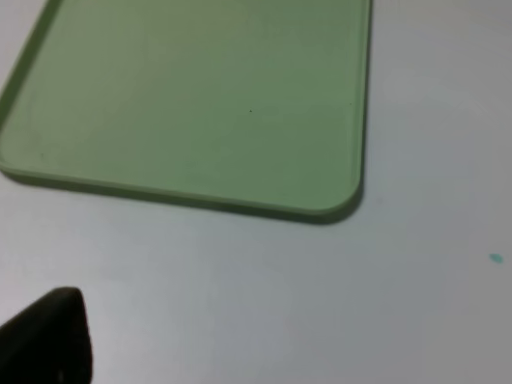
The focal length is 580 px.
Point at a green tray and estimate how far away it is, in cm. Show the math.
Pixel: (189, 74)
Edge pixels: (15, 65), (365, 82)
Size in pixels = √((365 − 15)² + (82 − 65)²) = 350 px
True size ≈ 26.5 cm
Distance from the camera = focal length × true size / size in pixels = 580 × 26.5 / 350 = 43.9 cm
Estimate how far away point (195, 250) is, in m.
0.377
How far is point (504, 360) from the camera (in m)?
0.353
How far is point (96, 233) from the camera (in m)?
0.378
